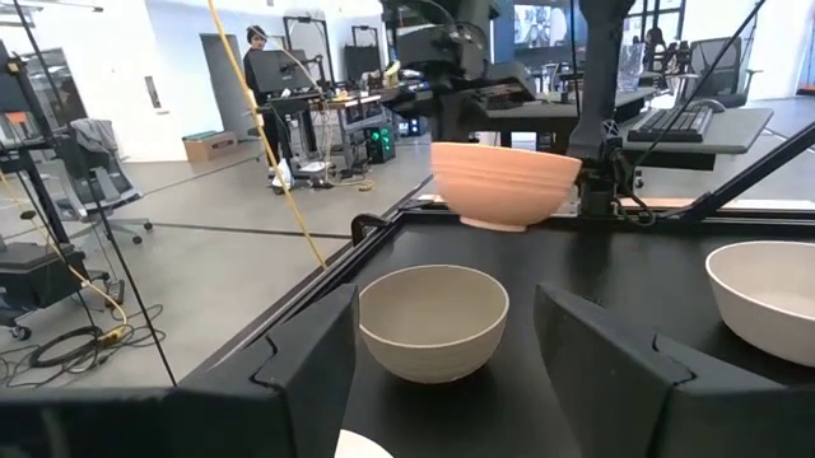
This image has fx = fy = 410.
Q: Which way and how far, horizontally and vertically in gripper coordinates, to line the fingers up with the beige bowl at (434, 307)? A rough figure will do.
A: 2 cm right / 19 cm down
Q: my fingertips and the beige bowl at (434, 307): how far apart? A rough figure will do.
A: 37 cm
